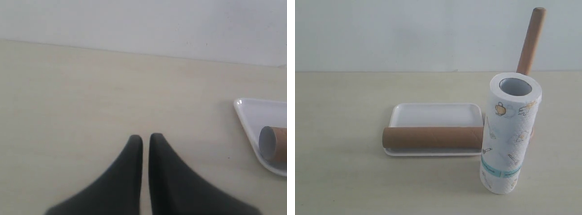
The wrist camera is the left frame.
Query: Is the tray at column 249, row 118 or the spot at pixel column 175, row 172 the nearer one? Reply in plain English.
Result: The spot at pixel column 175, row 172 is closer.
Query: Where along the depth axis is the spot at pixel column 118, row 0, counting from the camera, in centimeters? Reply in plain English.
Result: The depth is 59.1 cm.
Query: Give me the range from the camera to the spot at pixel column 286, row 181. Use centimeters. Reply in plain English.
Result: Somewhere near 34.3 cm.
